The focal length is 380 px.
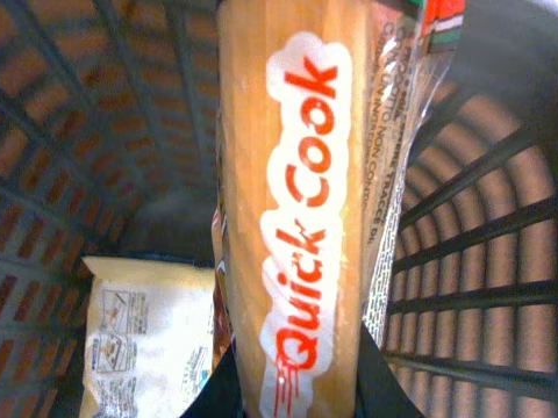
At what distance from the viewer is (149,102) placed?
0.762 ft

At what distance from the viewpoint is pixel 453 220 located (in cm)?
21.3

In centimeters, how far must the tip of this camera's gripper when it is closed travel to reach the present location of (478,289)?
13.2

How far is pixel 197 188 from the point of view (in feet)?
1.131

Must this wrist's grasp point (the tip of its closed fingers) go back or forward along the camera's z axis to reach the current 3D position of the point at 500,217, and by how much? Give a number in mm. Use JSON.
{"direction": "forward", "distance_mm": 82}

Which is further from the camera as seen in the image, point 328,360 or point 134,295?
point 134,295

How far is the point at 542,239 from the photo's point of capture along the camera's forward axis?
0.492 ft

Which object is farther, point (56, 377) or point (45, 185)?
point (56, 377)

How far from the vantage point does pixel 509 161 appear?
171 mm

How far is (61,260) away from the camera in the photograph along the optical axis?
0.876 ft

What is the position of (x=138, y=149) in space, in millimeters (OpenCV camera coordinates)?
(-101, -43, 280)

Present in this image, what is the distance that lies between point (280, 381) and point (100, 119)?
231mm

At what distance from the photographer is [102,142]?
26.1cm

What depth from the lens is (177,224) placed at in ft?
1.148

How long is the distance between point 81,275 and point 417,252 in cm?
25.0

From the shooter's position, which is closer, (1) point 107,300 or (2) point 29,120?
(2) point 29,120

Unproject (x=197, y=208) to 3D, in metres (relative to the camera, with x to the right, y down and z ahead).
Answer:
(-0.075, 0.000, 0.354)

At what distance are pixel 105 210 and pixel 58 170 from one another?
2.78 inches

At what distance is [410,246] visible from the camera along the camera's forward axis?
0.868 ft

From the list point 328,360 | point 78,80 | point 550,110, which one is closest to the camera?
point 328,360

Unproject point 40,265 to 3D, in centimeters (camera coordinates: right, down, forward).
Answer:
(-15.1, 3.6, 24.8)

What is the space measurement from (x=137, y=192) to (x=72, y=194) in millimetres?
69

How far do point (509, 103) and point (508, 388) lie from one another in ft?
0.403

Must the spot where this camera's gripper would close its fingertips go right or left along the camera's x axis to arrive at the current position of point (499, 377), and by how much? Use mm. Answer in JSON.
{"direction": "right", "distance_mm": 91}

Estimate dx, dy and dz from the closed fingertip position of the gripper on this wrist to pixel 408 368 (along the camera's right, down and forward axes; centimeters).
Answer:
(7.7, 6.8, 13.9)

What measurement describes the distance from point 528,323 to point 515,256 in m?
0.031

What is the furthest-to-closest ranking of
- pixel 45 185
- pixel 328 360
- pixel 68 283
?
pixel 68 283 → pixel 45 185 → pixel 328 360
